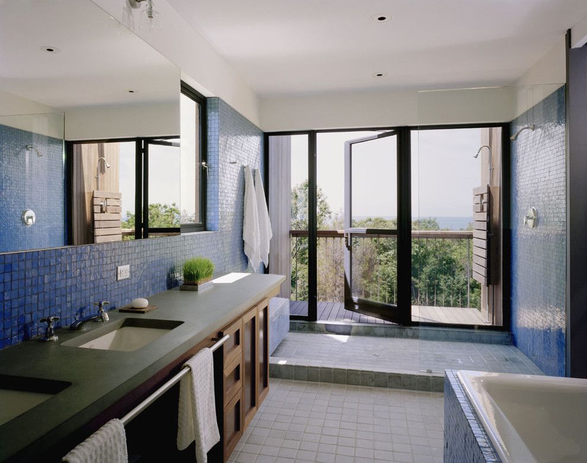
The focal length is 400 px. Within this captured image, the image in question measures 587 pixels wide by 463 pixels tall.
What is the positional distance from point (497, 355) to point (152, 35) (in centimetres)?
313

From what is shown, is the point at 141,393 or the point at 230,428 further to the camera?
the point at 230,428

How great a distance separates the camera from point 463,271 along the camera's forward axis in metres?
3.02

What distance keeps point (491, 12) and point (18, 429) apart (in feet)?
10.3

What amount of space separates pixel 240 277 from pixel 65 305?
1393mm

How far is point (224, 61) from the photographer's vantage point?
11.3 feet

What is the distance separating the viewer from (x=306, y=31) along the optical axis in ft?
9.52

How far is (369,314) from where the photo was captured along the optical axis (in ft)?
14.8

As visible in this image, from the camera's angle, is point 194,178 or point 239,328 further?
point 194,178

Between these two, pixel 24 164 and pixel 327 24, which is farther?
pixel 327 24

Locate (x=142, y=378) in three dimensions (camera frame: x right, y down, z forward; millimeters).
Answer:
(-461, 448, 1235)

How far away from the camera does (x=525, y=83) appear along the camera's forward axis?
3744 millimetres

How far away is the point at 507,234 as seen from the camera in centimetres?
292

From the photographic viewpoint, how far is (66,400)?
1.03 meters

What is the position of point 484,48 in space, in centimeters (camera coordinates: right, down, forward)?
(151, -144, 320)

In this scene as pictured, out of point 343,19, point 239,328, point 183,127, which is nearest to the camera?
point 239,328

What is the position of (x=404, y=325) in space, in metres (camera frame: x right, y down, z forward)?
(1.19, 1.01, 4.32)

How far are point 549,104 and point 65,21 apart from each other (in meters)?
3.00

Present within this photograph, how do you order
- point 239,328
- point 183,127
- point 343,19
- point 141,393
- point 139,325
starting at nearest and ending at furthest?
point 141,393 → point 139,325 → point 239,328 → point 343,19 → point 183,127

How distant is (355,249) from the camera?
15.2ft

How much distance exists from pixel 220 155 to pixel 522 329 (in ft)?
8.74

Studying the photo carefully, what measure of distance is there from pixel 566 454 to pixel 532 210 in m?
1.63

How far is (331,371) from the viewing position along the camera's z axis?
3.25m
